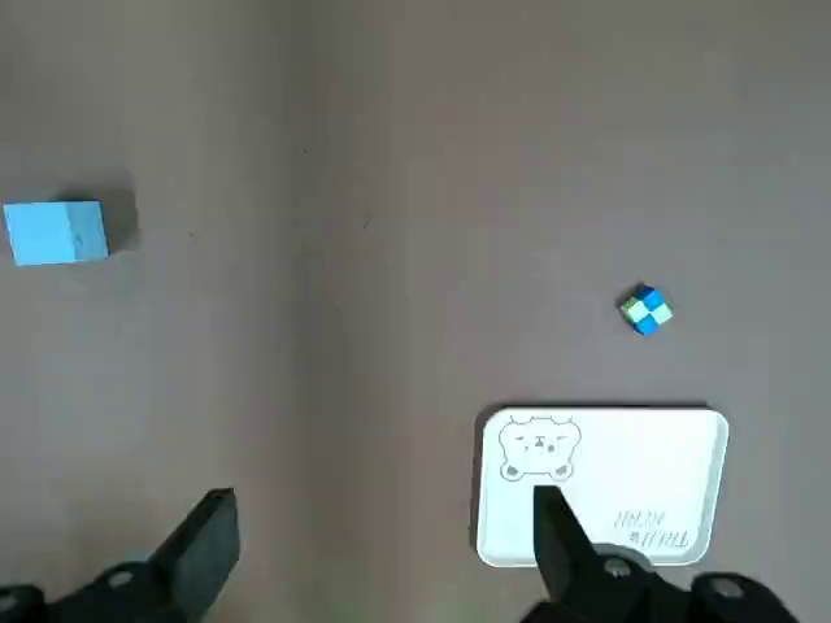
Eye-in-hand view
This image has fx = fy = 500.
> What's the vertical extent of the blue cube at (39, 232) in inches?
2.6 inches
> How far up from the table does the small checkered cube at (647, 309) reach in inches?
0.7 inches
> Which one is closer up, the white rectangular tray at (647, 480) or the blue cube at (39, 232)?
The blue cube
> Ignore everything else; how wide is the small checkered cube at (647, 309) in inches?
1.9 inches
